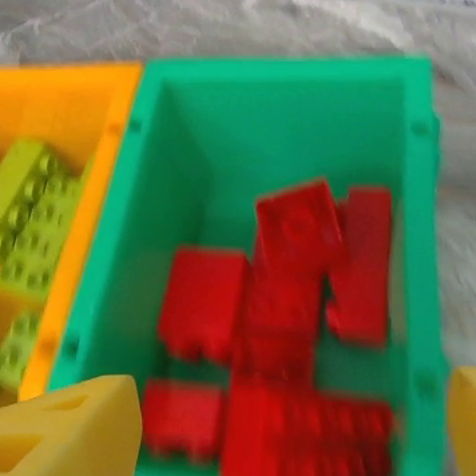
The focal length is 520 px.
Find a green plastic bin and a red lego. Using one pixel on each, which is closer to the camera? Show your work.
Green plastic bin: at (223, 131), depth ≈ 24.0 cm
Red lego: at (182, 412), depth ≈ 19.8 cm
Comparison: 19.8 < 24.0
Closer to the camera: red lego
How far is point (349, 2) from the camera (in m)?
0.333
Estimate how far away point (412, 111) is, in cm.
19.2
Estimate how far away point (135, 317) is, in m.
0.199
